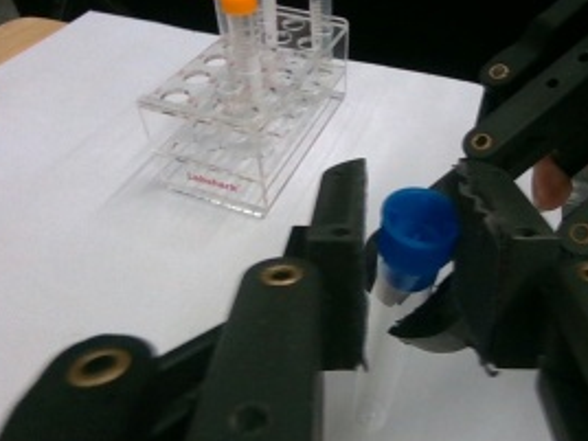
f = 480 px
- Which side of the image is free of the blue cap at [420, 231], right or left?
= left
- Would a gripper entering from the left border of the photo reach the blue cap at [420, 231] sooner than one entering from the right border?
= no
